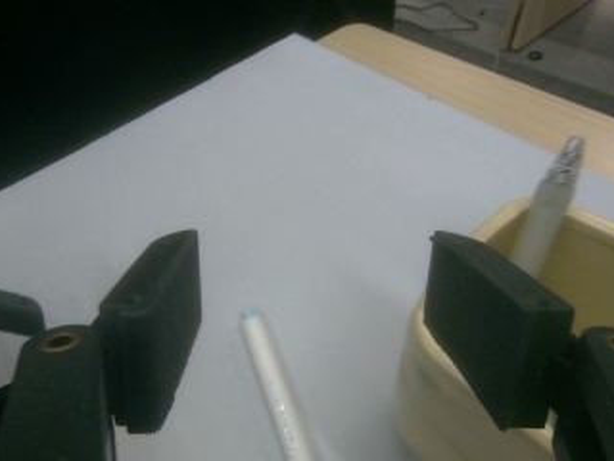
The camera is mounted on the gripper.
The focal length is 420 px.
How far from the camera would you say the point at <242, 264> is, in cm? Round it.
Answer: Approximately 29 cm
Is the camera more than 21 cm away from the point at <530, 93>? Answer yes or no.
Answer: Yes
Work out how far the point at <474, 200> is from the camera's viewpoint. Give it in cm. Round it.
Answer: Approximately 31 cm
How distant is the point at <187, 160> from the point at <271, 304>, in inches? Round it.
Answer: Approximately 7 in
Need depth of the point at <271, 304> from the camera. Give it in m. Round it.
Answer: Approximately 0.27 m
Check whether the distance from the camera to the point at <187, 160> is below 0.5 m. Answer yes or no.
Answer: Yes
